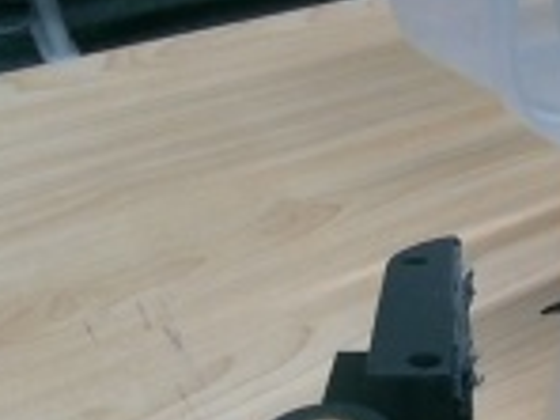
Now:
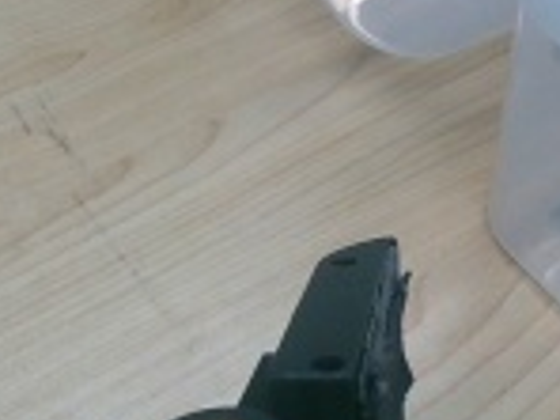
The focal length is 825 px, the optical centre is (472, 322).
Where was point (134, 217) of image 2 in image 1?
[228, 412]
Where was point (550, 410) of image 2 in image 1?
out of view
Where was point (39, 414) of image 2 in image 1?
out of view
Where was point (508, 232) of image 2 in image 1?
out of view
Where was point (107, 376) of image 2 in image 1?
out of view
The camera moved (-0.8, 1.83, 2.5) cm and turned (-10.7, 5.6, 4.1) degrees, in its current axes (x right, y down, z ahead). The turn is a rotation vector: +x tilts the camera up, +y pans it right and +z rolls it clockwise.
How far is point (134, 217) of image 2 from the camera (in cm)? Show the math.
Same point in image 1: (228, 412)
Lens distortion: small
With the camera's turn undone = (228, 412) rotated by (10.7, -5.6, -4.1) degrees = (141, 279)
Parallax in y = 279 - 217 = 62 px
Pixels from centre = 279 - 322 = -43 px
Depth = (focal length * move down - pixels from centre * move ahead) / parallax = (825 * 1.83 - (-43) * 2.5) / 62 = (1509.75 - (-107.5)) / 62 = 1617.25 / 62 = 26.1 cm
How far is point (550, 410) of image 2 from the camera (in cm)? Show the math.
Same point in image 1: out of view, so can't triangulate
Depth by eye ~ 23.9 cm
